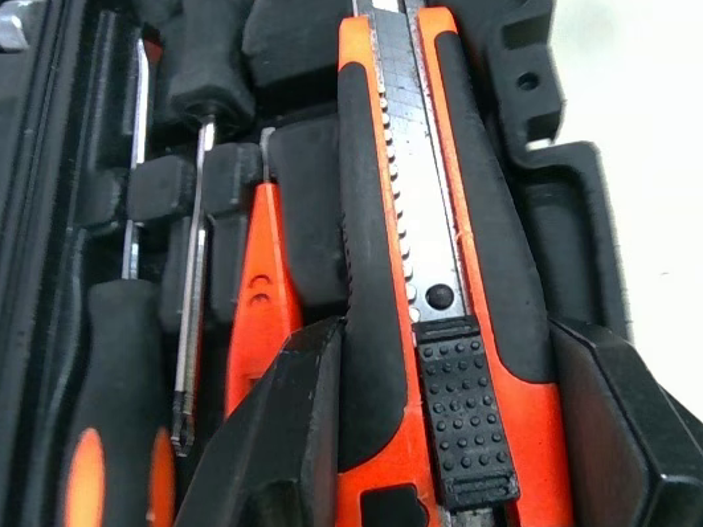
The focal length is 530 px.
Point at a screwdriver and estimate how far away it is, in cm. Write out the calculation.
Pixel: (117, 473)
Opposite edges: (73, 419), (166, 427)
Apparent size = sqrt((166 - 73)^2 + (427 - 419)^2) = 93 px
True size: about 2.1 cm
Depth = focal length * true size / apparent size = 530 * 2.1 / 93 = 12.0 cm
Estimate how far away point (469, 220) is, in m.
0.109
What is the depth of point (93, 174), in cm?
14.8
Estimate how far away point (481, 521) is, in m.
0.089
